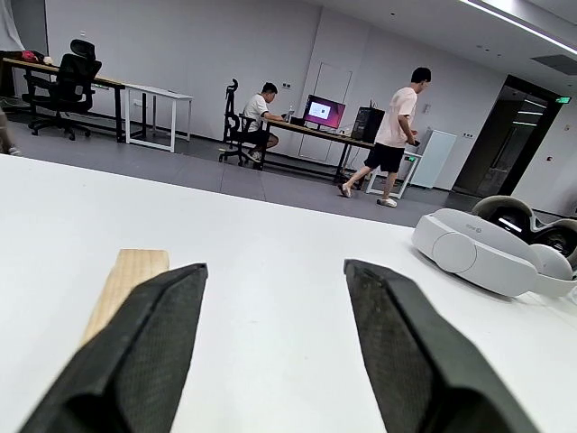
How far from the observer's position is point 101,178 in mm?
365

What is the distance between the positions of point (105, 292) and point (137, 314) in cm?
13.9

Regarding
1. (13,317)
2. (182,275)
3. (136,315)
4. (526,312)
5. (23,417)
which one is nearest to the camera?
(136,315)

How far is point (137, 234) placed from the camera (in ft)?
0.884

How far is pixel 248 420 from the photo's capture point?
0.141 metres

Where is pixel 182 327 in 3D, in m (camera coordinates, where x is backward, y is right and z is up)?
(-0.078, -0.029, -0.026)

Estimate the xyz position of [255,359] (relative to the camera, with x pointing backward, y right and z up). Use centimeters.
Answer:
(-17.5, -1.9, -7.8)

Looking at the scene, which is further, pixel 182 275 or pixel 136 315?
pixel 182 275

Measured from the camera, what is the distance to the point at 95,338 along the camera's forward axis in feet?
0.187

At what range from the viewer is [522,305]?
323 mm

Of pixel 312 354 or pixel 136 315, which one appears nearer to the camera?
pixel 136 315

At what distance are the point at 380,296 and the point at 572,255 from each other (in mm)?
489

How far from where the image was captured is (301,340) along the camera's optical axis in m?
0.198

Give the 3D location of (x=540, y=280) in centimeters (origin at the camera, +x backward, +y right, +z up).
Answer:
(-32.9, 31.0, -5.2)

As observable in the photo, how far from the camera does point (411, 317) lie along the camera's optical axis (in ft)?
0.200

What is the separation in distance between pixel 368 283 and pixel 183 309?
0.178ft

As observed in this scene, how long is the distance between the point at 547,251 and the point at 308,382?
38.7 cm

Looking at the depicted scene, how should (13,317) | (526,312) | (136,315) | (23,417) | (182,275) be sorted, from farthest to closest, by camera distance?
(526,312) > (13,317) > (23,417) > (182,275) > (136,315)

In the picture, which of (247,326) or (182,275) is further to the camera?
(247,326)

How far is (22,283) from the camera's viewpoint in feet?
0.618

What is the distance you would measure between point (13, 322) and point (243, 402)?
0.146 m

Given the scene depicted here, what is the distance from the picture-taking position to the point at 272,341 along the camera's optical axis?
0.627 feet
